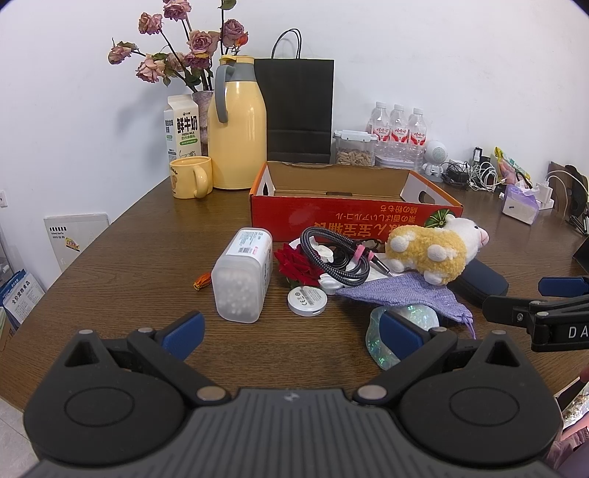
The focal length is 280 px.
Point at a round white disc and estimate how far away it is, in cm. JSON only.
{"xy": [307, 300], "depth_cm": 27.1}
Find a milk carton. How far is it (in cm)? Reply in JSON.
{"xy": [182, 127], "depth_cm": 59.4}
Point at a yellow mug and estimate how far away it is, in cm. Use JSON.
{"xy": [191, 177], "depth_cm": 52.6}
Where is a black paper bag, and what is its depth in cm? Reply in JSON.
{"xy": [298, 110], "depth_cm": 64.9}
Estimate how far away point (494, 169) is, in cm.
72.6
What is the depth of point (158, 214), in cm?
48.5
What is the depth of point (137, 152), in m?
0.78
